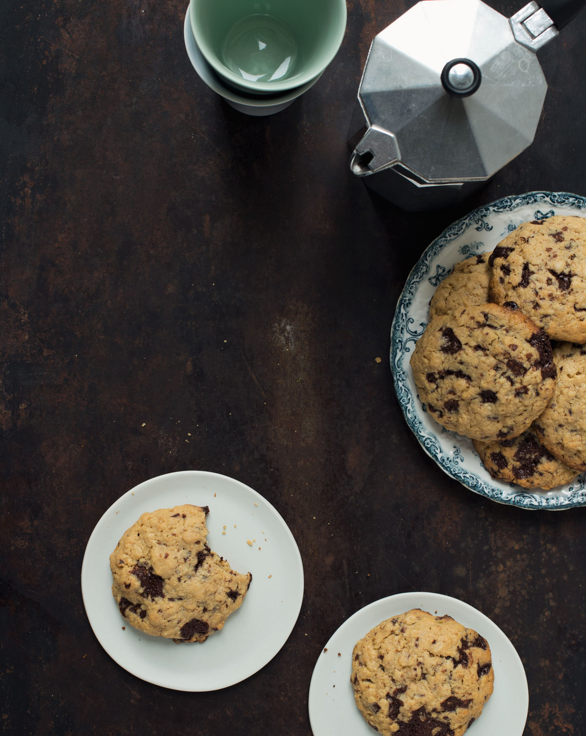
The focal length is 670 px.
1. Quick check: the white round plate at (x=243, y=625) wider than 0.08 metres? Write 1 for yes and 0 for no.
1
2. please estimate depth for the white round plate at (x=243, y=625)
Reply in plain English.
Measured from the camera, the white round plate at (x=243, y=625) is 0.442 metres away.
